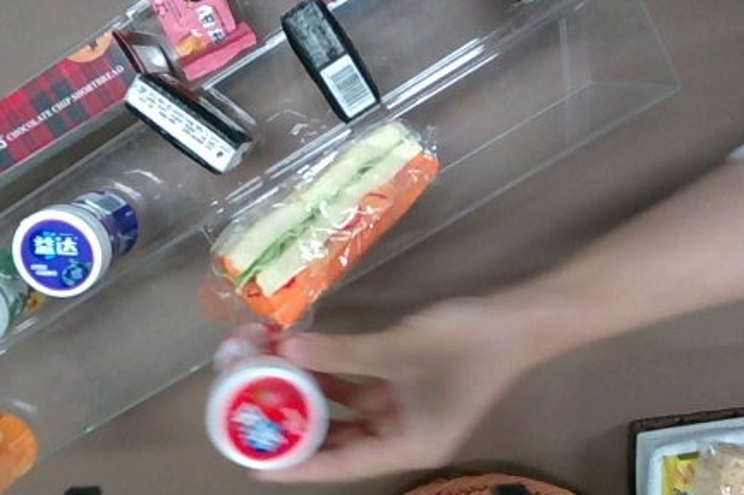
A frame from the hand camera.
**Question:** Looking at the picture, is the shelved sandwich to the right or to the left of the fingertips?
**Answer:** Left.

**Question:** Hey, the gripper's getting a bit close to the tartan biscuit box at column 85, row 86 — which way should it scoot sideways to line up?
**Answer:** Left.

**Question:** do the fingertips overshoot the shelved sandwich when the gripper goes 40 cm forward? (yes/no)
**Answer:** Yes.

